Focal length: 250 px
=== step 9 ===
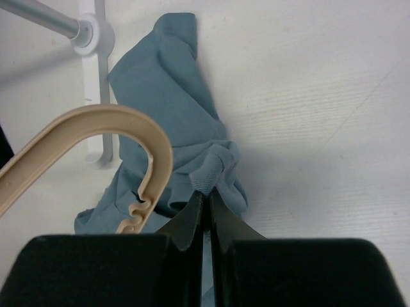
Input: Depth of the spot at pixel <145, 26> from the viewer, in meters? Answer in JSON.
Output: {"answer_m": 0.343}
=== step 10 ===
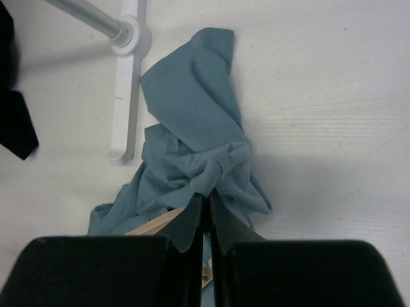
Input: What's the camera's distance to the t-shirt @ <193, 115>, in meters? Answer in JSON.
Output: {"answer_m": 0.311}
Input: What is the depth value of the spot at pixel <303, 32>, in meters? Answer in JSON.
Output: {"answer_m": 0.297}
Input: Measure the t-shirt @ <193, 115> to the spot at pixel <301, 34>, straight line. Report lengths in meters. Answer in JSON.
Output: {"answer_m": 0.162}
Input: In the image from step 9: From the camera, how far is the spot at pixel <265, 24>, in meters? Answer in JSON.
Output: {"answer_m": 0.289}
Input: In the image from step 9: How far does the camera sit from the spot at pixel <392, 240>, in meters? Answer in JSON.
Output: {"answer_m": 0.258}
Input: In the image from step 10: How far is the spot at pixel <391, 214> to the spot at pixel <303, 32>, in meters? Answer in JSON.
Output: {"answer_m": 0.229}
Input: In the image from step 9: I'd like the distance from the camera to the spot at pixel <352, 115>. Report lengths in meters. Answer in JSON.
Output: {"answer_m": 0.264}
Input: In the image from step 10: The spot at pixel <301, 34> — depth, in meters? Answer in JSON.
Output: {"answer_m": 0.298}
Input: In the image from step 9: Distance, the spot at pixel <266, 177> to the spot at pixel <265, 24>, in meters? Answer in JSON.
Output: {"answer_m": 0.177}
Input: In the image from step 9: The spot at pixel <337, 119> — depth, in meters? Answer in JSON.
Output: {"answer_m": 0.270}
